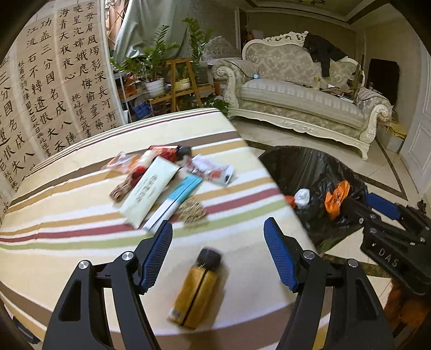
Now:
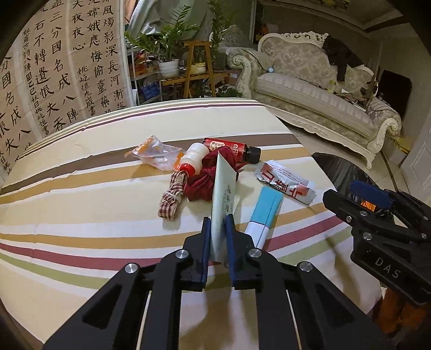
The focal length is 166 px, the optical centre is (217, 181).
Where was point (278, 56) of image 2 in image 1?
[262, 62]
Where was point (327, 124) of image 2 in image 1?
[316, 122]
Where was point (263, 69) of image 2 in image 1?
[247, 76]
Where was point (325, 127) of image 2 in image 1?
[314, 125]
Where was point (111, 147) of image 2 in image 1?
[96, 160]
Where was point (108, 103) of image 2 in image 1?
[102, 125]
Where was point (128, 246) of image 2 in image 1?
[94, 220]
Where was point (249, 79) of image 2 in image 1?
[235, 88]
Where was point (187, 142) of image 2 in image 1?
[144, 151]
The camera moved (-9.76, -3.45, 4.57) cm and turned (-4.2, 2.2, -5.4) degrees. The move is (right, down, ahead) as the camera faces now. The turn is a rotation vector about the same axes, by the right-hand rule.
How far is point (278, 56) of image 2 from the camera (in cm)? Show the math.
Same point in image 1: (262, 62)
Lens distortion: too large to triangulate
Estimated depth ≈ 147.3 cm
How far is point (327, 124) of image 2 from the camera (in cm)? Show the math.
Same point in image 1: (316, 122)
Lens distortion: too large to triangulate
Estimated depth ≈ 122.2 cm
